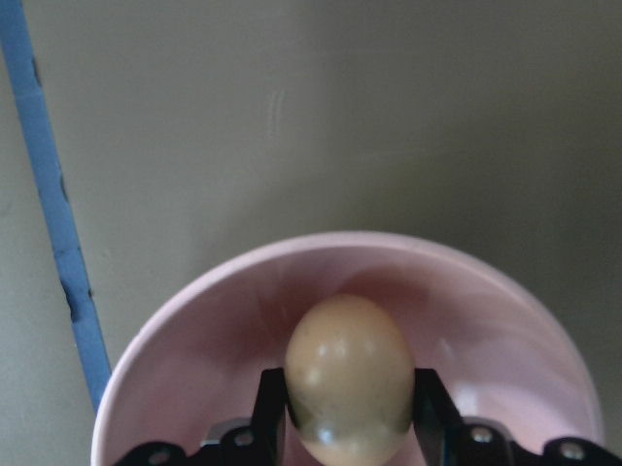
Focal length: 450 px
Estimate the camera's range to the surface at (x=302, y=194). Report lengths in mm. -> 157 mm.
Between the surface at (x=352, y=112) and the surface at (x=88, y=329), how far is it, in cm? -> 12.3 cm.
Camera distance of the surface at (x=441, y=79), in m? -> 0.151 m.
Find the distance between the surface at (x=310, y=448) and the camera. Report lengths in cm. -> 13.9 cm.
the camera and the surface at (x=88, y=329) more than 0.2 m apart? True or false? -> False.
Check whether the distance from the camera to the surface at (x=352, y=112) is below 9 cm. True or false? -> False.
